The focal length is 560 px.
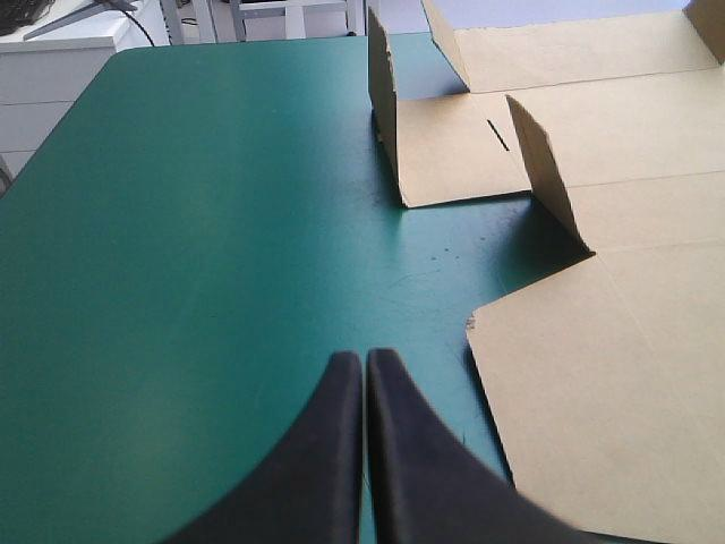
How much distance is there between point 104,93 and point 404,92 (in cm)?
33.2

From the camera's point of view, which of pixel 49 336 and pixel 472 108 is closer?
pixel 49 336

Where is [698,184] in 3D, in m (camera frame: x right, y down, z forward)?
(0.268, -0.047, 0.446)

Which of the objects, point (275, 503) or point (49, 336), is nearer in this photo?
point (275, 503)

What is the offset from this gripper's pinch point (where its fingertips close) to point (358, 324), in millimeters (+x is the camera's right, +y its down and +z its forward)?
(-1, 19, 231)

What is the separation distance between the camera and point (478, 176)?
0.471 m

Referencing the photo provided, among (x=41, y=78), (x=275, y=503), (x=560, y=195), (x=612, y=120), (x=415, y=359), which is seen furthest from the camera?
(x=41, y=78)

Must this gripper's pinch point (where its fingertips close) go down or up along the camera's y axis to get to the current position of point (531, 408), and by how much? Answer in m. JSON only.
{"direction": "down", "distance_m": 0.056}

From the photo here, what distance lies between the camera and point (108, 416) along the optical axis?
1.015 ft

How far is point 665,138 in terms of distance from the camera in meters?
0.499

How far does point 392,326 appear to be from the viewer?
1.143 feet

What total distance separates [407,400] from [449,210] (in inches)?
13.94

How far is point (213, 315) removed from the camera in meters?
0.363

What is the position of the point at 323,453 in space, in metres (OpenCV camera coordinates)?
(-0.005, 0.029, 0.078)

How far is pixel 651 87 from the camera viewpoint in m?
0.573

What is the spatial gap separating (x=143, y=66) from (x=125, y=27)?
791 millimetres

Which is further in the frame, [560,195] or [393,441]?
[560,195]

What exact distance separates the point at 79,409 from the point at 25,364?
5.6 cm

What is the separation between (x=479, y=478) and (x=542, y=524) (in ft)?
0.038

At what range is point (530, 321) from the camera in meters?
0.347

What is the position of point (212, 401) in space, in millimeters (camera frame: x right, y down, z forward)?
(-81, 88, 313)

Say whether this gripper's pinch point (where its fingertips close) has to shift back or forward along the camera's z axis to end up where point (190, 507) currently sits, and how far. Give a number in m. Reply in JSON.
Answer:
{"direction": "forward", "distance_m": 0.149}

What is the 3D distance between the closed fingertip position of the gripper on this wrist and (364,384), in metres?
0.019

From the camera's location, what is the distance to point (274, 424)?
301 mm

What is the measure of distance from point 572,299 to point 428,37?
46.0 centimetres

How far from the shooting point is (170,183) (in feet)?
1.591

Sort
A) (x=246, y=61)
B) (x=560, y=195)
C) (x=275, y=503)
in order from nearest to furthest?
(x=275, y=503)
(x=560, y=195)
(x=246, y=61)
